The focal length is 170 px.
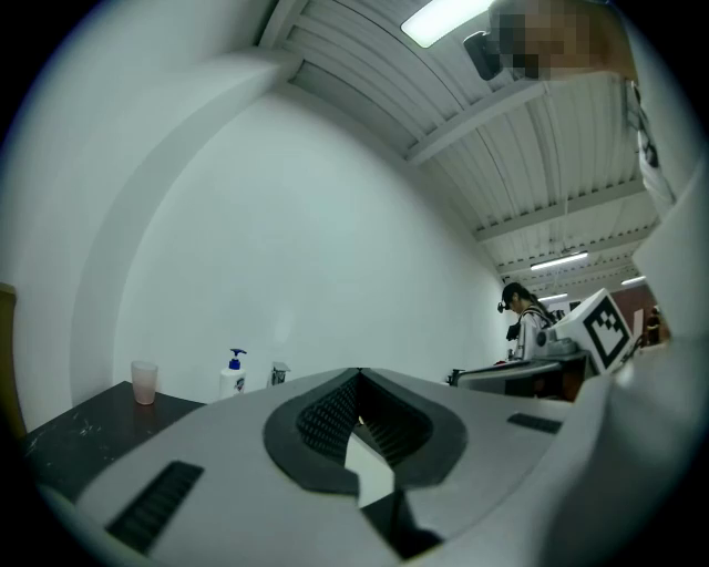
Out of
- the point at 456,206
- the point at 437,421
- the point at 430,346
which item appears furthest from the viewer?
the point at 456,206

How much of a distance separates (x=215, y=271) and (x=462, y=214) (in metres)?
2.863

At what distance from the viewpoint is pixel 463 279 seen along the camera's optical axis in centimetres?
161.7

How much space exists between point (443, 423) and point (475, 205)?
2807 millimetres

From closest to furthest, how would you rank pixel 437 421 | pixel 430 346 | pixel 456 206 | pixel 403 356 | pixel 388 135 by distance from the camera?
pixel 437 421, pixel 403 356, pixel 430 346, pixel 388 135, pixel 456 206

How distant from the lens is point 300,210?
672 millimetres

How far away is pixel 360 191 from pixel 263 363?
0.984 m

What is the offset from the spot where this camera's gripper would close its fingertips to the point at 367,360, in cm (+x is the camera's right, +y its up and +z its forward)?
(4.3, -30.4, 62.5)

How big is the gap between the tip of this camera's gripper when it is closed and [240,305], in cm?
54.1

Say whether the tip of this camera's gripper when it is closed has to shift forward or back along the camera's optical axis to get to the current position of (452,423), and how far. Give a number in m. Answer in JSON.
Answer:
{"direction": "back", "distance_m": 0.068}

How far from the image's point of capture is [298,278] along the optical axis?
0.621 meters

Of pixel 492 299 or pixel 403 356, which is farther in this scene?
pixel 492 299

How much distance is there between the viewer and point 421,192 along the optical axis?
4.654ft

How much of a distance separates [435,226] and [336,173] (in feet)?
3.447

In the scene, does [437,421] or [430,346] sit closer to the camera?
[437,421]

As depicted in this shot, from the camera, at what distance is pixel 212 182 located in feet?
1.509

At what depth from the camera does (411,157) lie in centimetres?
139.7

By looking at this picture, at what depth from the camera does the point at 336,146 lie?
2.865 feet

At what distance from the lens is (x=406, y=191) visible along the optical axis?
1244mm

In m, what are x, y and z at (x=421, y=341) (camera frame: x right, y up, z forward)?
(0.416, -0.370, 0.997)

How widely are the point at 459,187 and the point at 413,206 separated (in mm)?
1152

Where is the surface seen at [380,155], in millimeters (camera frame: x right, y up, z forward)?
(195, 1029, 1142)

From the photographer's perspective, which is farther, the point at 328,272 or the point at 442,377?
the point at 442,377

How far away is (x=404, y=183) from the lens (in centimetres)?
126.2

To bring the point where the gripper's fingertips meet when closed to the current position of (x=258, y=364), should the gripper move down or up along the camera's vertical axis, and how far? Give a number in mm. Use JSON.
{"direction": "down", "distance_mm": 219}

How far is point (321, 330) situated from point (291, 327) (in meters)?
0.120

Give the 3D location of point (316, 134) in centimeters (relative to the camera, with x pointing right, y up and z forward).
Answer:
(-24.1, 90.4, 79.9)
